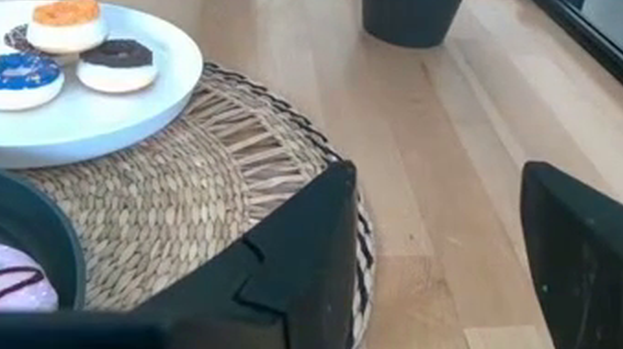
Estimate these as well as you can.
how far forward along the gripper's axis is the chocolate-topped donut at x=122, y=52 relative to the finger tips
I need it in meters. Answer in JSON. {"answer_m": 0.289}
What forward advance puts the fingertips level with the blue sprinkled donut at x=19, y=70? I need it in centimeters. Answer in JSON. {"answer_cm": 24.5}
